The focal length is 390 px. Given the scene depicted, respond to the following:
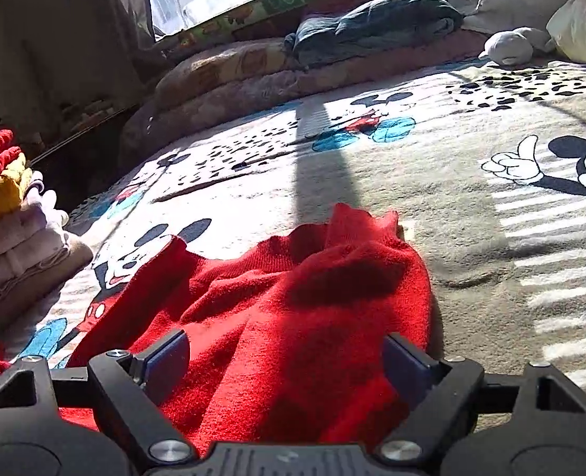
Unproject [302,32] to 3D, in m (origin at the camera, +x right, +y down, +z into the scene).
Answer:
(0.033, -0.679, 1.182)

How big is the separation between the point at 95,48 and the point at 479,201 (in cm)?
204.8

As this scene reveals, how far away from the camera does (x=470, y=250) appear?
29.7 centimetres

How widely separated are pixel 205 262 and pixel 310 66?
966mm

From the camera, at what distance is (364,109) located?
813mm

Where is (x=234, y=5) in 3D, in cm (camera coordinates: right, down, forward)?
(-26.3, -107.2, 157.6)

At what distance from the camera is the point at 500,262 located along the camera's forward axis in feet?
0.88

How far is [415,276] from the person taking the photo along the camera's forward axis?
264mm

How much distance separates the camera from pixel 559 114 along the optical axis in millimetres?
445

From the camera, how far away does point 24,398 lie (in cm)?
6.8

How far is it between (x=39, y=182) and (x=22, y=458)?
66.4 cm

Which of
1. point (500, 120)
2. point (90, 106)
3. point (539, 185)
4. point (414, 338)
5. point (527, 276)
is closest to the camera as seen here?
point (414, 338)

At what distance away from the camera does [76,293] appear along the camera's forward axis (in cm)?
50.2

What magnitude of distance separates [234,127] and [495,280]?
1.01 m

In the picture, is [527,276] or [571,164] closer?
[527,276]

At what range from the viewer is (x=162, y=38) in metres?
1.56

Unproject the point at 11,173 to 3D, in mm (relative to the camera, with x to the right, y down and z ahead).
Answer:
(-433, -102, 491)

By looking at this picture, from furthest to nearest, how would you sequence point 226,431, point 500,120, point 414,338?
point 500,120
point 414,338
point 226,431

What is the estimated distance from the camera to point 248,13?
58.72 inches

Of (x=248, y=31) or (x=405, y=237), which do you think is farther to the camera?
(x=248, y=31)

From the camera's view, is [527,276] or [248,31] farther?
[248,31]

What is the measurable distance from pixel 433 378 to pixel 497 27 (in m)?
1.21

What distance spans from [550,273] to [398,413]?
0.15 metres
